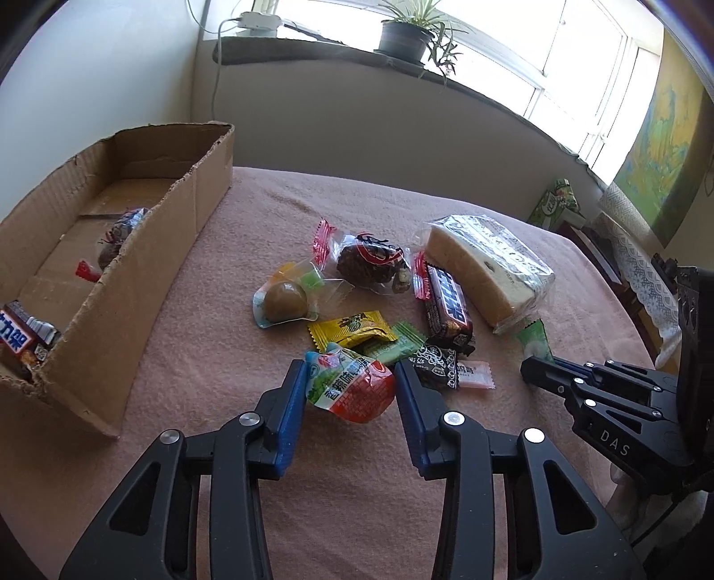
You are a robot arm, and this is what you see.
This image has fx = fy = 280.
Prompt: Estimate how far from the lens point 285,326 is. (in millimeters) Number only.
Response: 153

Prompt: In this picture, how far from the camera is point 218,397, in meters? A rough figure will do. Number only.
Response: 0.11

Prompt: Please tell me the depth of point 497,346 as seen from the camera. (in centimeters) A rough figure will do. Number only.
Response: 18

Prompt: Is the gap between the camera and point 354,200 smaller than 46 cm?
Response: Yes

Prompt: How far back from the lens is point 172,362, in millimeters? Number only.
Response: 119

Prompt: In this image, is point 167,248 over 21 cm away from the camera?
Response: No

